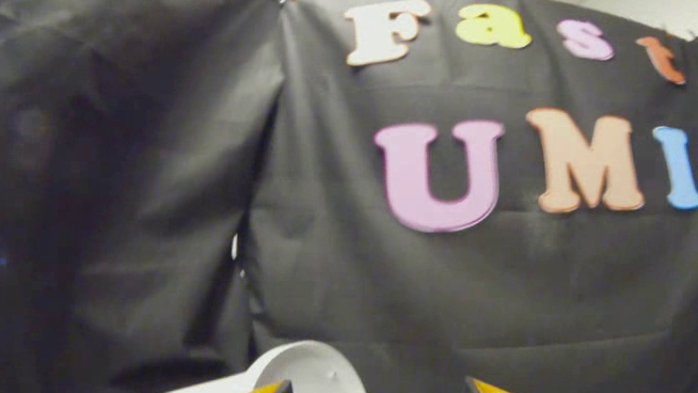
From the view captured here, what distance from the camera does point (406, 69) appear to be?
0.914 metres

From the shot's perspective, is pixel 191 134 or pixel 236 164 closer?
pixel 191 134

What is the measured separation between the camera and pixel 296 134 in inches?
36.75

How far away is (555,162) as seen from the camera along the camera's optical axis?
0.746 metres

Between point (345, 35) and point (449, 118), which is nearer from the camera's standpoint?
point (449, 118)

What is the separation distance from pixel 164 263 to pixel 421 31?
97.4cm

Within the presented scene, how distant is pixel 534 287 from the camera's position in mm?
690

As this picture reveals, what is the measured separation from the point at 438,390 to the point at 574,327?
0.372m

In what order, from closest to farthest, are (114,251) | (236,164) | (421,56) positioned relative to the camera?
(114,251), (236,164), (421,56)

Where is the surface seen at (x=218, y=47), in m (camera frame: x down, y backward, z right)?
(-0.459, -0.798, -0.348)

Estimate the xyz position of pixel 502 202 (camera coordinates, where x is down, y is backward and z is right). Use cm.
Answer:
(0.7, -76.3, 35.5)

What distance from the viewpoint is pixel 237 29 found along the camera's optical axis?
867 millimetres

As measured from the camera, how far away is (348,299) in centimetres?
78.9

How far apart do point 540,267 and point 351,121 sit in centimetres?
63.5

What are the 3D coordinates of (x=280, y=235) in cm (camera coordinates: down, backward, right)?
(10.7, -86.0, -17.3)

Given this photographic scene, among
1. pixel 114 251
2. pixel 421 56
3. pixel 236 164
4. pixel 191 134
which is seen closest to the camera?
pixel 114 251

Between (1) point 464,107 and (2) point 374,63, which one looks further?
(2) point 374,63

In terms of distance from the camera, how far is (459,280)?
73.8 cm

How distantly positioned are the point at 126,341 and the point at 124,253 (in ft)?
0.563

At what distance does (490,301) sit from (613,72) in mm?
903

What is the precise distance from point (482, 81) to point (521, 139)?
218 mm

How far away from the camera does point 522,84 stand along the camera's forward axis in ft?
2.740

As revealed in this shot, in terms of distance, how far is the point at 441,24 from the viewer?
37.17 inches
